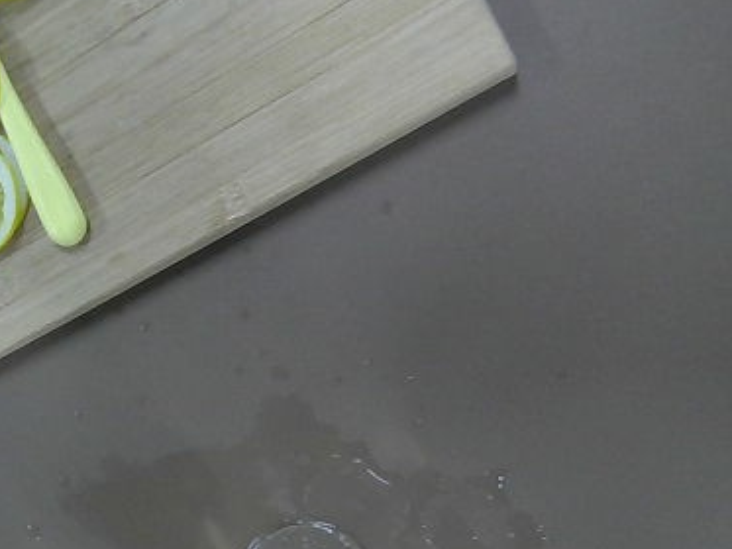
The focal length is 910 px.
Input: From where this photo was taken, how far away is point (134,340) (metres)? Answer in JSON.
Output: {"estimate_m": 0.461}
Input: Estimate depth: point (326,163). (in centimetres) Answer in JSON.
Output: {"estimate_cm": 42.4}
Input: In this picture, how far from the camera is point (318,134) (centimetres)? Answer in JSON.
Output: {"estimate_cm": 42.4}
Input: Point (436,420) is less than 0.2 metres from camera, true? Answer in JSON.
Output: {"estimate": false}
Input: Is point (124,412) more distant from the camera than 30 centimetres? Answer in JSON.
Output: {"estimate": true}
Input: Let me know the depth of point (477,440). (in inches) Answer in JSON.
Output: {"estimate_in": 17.1}
